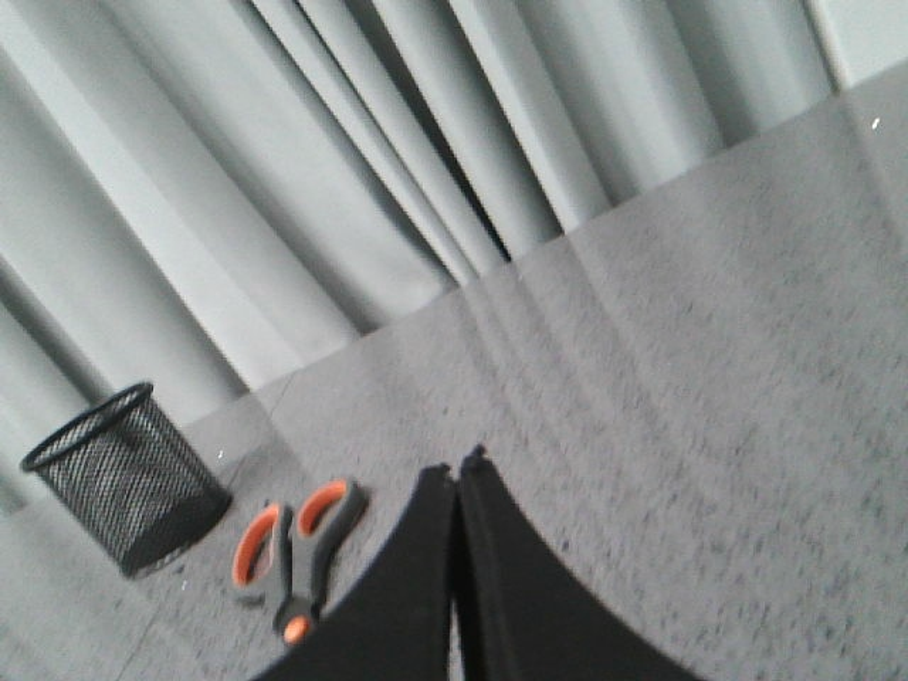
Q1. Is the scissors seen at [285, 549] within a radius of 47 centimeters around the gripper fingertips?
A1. yep

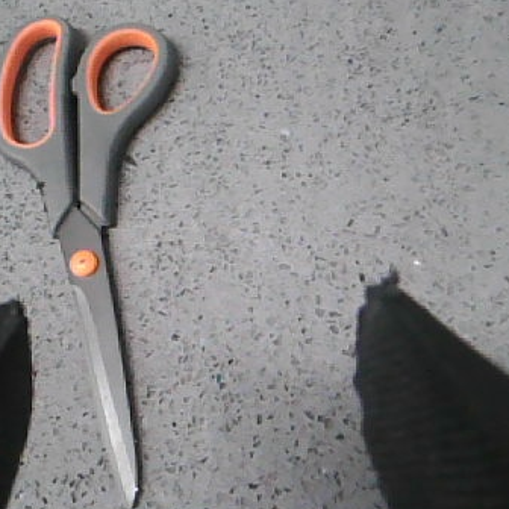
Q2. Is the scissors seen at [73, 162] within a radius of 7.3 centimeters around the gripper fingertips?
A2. nope

